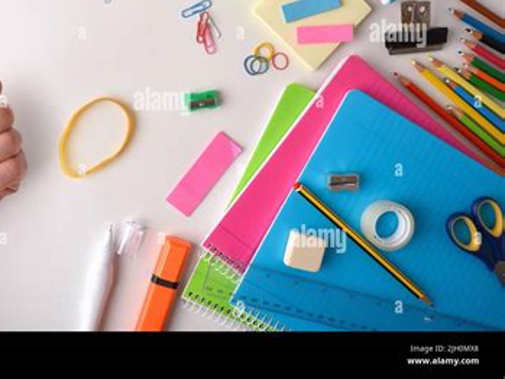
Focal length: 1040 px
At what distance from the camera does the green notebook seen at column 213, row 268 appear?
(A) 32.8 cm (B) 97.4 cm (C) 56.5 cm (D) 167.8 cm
B

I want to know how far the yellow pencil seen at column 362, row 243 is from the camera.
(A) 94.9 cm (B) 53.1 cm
A

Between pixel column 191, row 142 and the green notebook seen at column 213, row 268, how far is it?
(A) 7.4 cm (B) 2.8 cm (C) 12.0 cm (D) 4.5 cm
C

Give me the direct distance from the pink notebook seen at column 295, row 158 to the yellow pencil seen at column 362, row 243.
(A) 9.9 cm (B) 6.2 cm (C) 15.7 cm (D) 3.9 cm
A

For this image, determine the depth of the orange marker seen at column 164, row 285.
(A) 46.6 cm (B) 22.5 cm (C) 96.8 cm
C

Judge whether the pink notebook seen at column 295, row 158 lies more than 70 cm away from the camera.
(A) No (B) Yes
B

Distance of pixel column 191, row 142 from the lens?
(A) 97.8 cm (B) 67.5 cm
A

